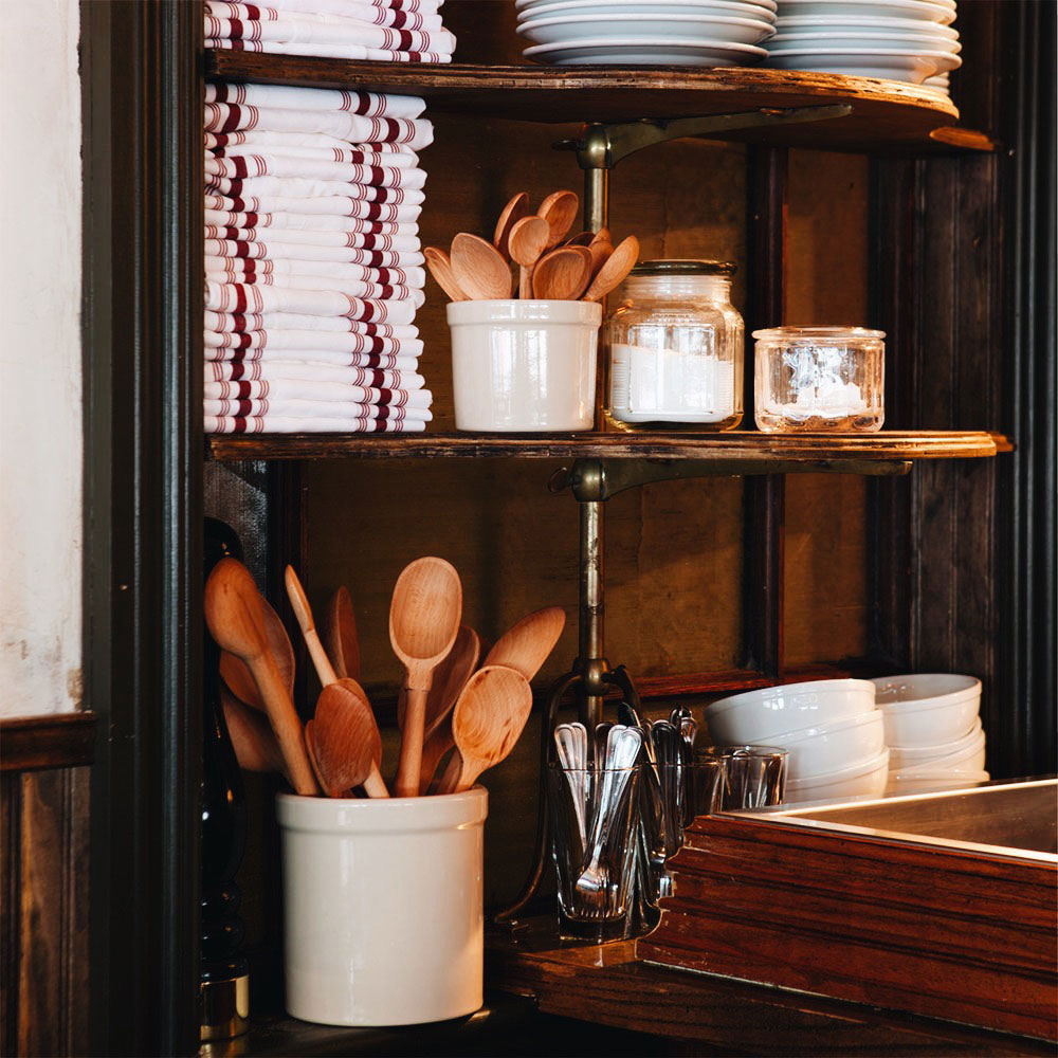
d(the glass tumbler near <594, 850>, the wooden spoon with long handle near <255, 652>) - 0.36 meters.
the glass tumbler near <594, 850> span - 0.14 meters.
the wooden spoon with long handle near <255, 652> z-depth - 1.98 meters.
